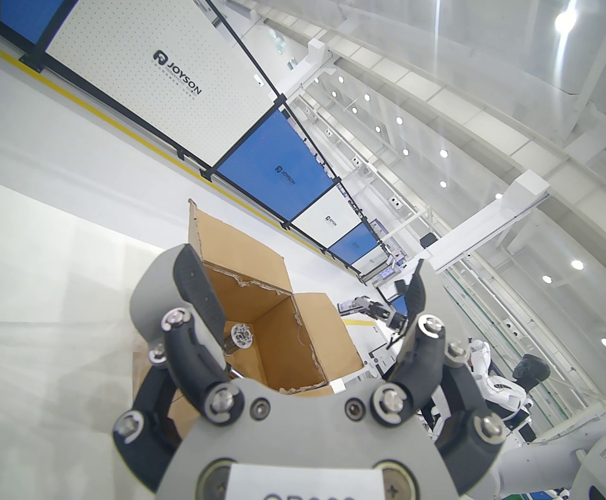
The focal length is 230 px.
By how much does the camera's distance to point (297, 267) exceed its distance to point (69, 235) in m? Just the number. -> 2.57
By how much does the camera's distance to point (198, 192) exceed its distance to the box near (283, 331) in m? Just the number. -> 1.43
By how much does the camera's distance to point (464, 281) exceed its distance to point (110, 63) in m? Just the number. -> 6.62
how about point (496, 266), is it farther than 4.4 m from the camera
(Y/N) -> Y
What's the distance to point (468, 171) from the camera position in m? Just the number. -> 7.15
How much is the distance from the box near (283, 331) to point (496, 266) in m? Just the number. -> 9.57
